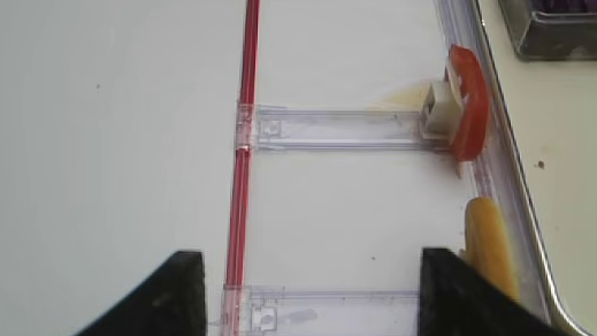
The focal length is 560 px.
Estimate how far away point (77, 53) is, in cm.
45.0
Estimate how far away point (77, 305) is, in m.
0.34
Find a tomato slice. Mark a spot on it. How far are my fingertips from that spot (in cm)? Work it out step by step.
Where the fingertips would meet: pixel (314, 288), depth ≈ 12.1 cm
Tomato slice: pixel (467, 142), depth ≈ 36.1 cm
Ahead = object depth - fingertip depth = 36.1 - 12.1 = 24.0 cm
Right of the fingertips ≈ 10.0 cm
Down from the fingertips ≈ -3.9 cm
Straight-line distance = sqrt(ahead^2 + right^2 + down^2) = sqrt(24.0^2 + 10.0^2 + (-3.9)^2) = 26.3 cm
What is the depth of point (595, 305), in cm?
34.2
